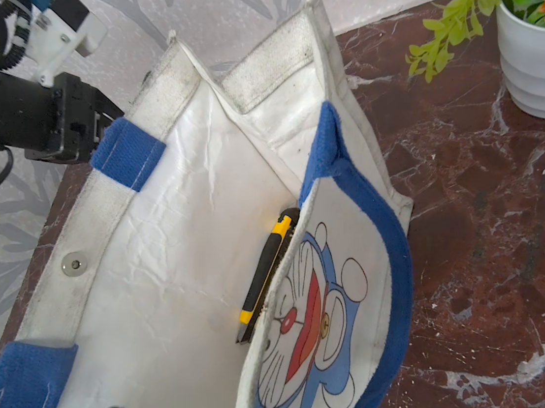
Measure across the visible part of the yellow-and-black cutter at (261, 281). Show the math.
Actual span ≈ 15.5 cm
Endpoints: (237, 342), (291, 207)
Span in the image = sqrt((291 - 237)^2 + (342 - 207)^2) = 145 px
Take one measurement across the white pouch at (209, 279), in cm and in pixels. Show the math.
Actual span ≈ 25.2 cm
Endpoints: (59, 238), (407, 333)
Span in the image = sqrt((407 - 59)^2 + (333 - 238)^2) = 361 px
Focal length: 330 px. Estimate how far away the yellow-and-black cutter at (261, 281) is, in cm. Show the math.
Depth = focal length * actual span / span in the image = 330 * 15.5 / 145 = 35.3 cm
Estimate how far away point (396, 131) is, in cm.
40.9
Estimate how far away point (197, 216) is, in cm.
28.4
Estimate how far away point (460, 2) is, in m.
0.282
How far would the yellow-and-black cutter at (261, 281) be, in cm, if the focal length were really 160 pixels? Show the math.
Depth = focal length * actual span / span in the image = 160 * 15.5 / 145 = 17.1 cm
